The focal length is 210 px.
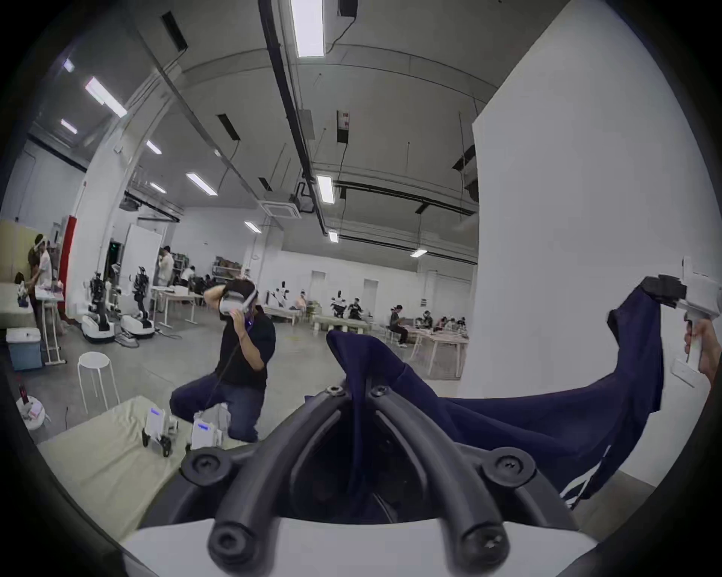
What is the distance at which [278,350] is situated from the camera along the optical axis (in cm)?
408.4

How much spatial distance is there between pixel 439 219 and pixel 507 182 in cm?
826.0

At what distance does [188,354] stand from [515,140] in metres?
4.602

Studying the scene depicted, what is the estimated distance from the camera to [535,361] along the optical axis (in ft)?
2.487

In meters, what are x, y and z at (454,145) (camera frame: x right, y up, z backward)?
(2.325, 3.604, -4.247)

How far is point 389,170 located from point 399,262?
13.803 ft

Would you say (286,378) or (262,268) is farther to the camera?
(262,268)

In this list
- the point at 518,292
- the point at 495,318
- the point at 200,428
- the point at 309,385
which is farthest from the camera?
the point at 309,385

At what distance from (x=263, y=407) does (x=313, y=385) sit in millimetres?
977

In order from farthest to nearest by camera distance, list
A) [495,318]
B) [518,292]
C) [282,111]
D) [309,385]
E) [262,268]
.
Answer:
[262,268] > [282,111] > [309,385] > [495,318] > [518,292]

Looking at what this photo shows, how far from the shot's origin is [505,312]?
41.94 inches

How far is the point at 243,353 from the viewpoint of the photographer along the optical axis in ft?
3.551

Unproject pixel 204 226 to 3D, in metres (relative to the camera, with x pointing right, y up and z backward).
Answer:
(-7.840, 3.160, -8.566)

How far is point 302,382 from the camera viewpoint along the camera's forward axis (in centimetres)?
278.6

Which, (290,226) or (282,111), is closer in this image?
(282,111)

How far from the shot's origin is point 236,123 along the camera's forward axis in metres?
3.954

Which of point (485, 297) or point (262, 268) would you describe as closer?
point (485, 297)

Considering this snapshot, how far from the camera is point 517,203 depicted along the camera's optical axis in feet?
3.323

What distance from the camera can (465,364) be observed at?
1.372m

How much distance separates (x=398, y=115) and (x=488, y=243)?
4275 millimetres

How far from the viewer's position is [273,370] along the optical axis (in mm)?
2983

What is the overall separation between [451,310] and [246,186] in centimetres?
963.2

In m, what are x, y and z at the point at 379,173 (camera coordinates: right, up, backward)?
(0.582, 3.655, -6.098)
